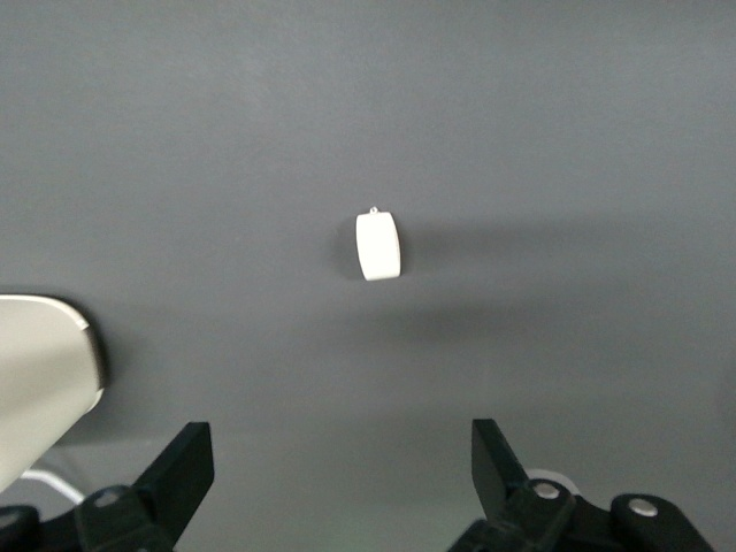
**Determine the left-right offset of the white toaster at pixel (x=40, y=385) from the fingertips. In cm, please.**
Left by 27.0 cm

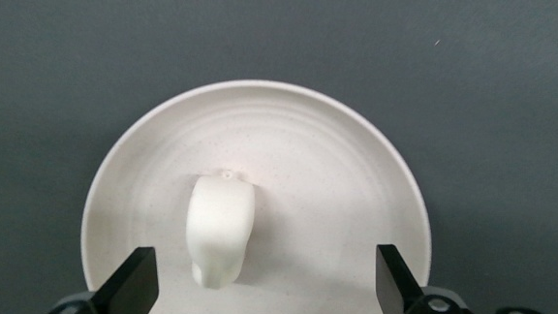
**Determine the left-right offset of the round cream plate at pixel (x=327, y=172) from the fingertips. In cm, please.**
Right by 3.2 cm

